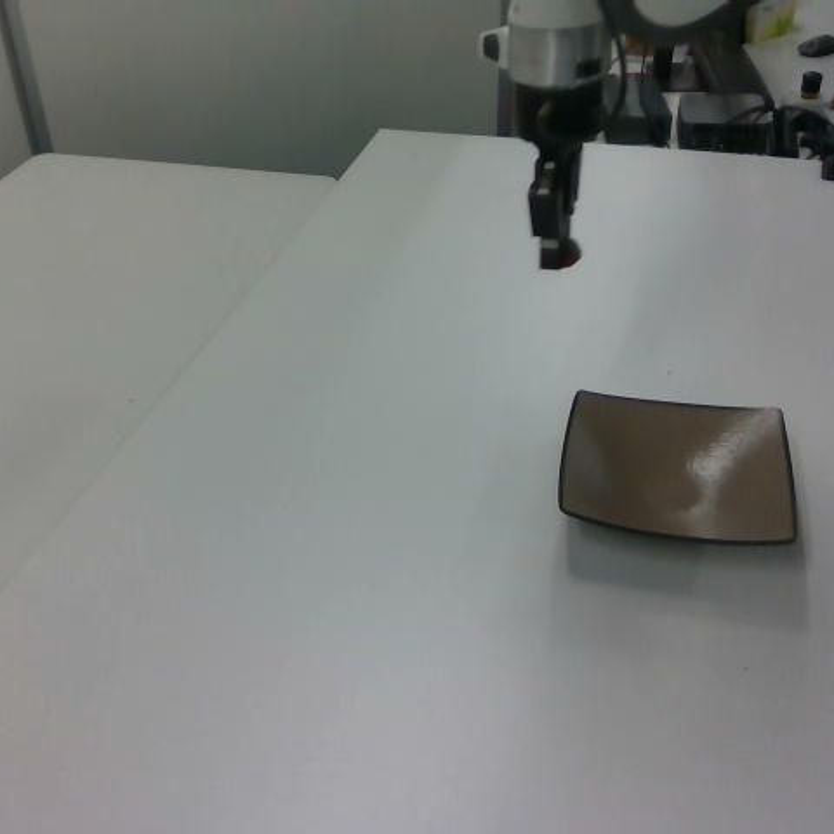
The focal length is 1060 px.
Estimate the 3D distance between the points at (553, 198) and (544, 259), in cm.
8.8
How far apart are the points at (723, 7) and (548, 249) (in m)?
0.285
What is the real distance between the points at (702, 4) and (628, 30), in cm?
5.9
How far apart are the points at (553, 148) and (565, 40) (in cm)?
9.5
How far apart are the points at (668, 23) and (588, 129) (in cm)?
16.4
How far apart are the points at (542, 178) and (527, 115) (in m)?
0.056
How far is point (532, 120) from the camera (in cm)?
93.2
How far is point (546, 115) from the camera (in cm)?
92.2
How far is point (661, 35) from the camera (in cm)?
78.4
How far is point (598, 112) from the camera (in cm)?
93.4
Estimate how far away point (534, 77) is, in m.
0.902
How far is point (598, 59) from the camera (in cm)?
89.2
